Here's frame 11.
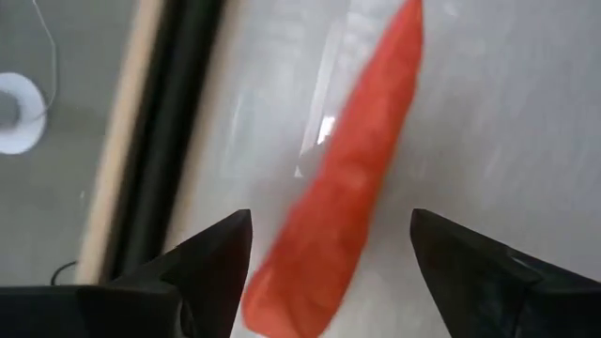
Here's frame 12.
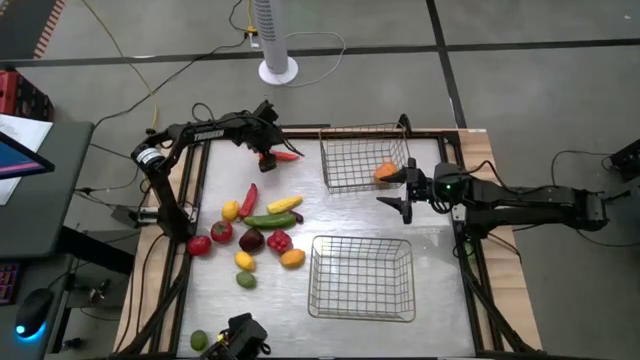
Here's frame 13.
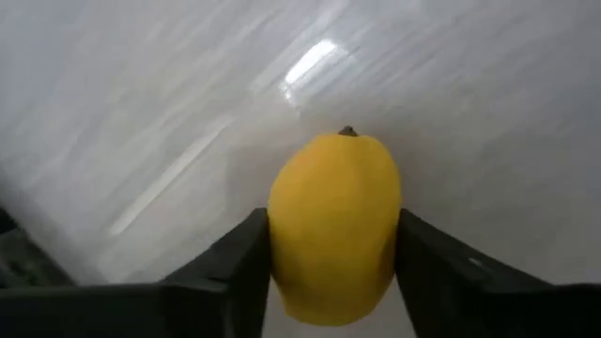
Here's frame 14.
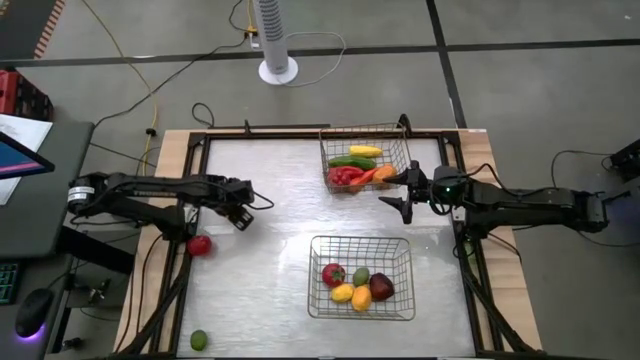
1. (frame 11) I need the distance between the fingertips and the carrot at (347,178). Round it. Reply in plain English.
Roughly 2 centimeters.
